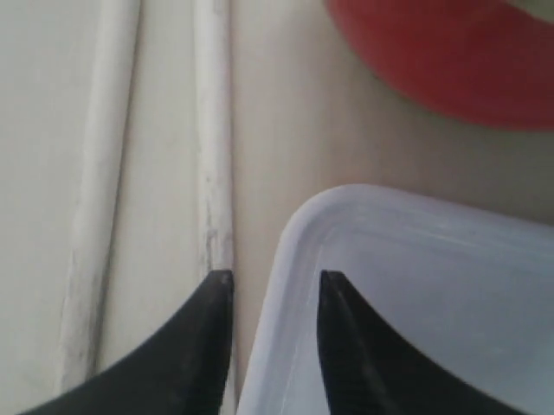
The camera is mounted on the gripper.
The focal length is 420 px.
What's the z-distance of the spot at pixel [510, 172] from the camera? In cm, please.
15.4cm
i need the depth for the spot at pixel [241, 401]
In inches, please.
6.4in
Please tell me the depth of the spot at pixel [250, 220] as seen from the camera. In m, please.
0.167m
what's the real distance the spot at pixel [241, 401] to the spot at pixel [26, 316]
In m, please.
0.095m
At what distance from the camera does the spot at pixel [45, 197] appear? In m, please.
0.179m
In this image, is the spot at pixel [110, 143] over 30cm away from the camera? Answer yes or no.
no
